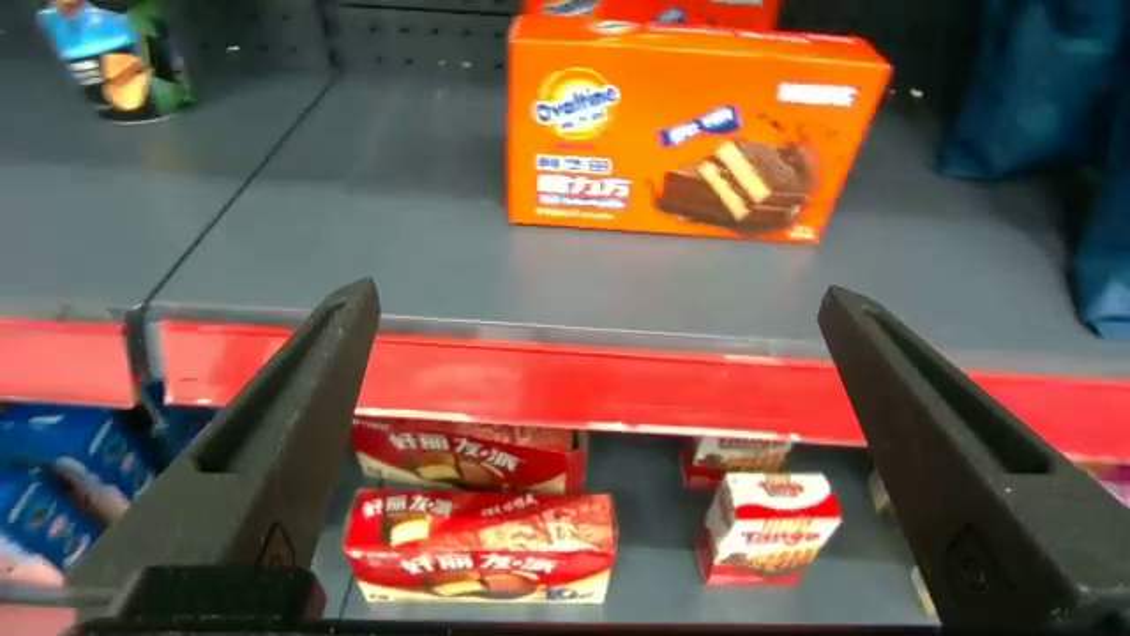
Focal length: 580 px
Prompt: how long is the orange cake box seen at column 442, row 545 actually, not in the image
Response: I'd say 237 millimetres.

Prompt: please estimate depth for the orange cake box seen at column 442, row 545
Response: Around 501 millimetres.

